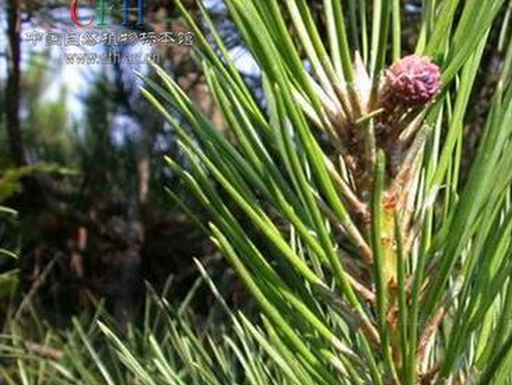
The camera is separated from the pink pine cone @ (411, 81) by 35.4 cm.
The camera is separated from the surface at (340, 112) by 36.9 cm.
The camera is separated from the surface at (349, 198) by 36.8 cm.
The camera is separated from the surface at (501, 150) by 35.6 cm.
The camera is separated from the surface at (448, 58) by 36.4 cm.
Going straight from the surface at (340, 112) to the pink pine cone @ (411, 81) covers 2.2 cm.
